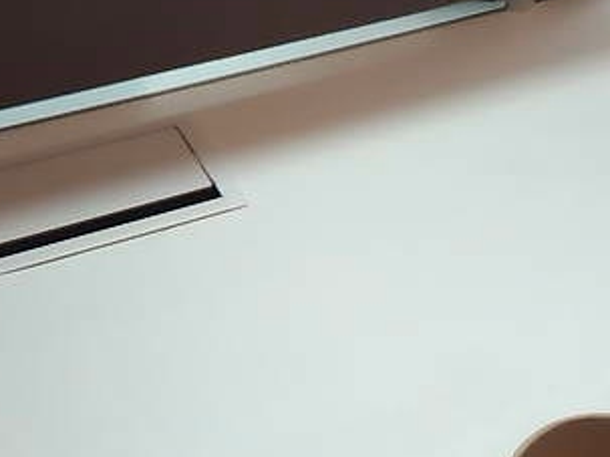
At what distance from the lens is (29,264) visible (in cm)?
53.7

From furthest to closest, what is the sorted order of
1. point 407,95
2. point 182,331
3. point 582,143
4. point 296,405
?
point 407,95
point 582,143
point 182,331
point 296,405

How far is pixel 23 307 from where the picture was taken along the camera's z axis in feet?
1.672

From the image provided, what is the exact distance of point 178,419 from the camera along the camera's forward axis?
1.449 ft

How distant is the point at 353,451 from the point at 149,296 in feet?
0.512

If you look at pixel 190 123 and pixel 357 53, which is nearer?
pixel 190 123

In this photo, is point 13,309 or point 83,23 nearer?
point 13,309

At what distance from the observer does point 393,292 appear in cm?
50.6

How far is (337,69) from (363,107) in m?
0.058

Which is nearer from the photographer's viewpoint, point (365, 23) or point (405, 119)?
point (405, 119)

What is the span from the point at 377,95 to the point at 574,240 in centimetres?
20.3

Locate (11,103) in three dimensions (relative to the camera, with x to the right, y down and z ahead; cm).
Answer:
(-19.9, -8.4, 63.4)

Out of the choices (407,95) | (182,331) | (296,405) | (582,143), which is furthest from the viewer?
(407,95)

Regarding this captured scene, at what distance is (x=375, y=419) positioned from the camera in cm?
43.5

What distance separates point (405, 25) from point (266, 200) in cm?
25.5

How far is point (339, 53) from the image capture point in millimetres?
724

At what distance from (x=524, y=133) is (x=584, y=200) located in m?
0.080

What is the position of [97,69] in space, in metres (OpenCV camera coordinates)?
(-0.142, -0.109, 0.640)

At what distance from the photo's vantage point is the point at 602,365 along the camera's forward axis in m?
0.456

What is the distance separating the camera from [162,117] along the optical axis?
2.155 ft

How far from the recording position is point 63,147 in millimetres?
631

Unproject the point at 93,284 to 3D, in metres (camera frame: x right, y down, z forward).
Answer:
(-0.119, 0.032, 0.521)

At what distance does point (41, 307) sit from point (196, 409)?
0.120 m
